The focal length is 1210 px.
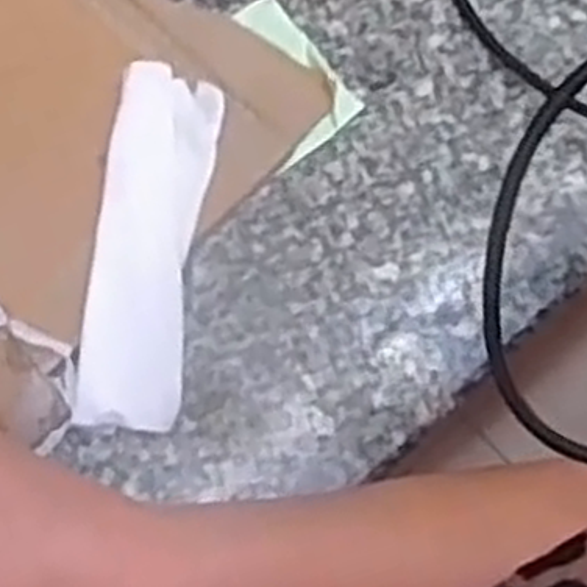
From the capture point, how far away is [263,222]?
0.47 metres

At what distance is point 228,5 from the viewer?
48.9cm

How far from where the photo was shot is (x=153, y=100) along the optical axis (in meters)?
0.46

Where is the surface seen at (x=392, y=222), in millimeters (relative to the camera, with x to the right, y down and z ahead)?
(37, -27, 472)

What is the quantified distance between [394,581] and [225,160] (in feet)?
0.57

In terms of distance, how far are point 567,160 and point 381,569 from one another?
190 millimetres

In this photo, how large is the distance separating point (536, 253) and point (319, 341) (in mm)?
91

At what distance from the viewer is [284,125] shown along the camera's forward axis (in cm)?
47.2

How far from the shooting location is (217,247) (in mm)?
460

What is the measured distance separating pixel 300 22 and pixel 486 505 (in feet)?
0.69

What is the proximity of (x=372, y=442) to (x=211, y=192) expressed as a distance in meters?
0.11

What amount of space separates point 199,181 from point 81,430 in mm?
102

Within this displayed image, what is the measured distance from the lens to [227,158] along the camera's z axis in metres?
0.47

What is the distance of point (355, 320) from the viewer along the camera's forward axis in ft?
1.51

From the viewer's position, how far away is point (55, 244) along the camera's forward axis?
0.44 m

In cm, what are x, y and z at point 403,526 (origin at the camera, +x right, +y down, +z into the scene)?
(3.3, 7.2, 38.3)

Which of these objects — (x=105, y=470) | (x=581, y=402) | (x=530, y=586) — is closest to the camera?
(x=530, y=586)

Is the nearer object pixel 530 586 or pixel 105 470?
pixel 530 586

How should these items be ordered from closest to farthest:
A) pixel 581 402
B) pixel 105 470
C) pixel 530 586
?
pixel 530 586, pixel 105 470, pixel 581 402

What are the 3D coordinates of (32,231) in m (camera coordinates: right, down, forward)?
(-0.097, -0.023, 0.442)

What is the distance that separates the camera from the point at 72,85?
465 mm
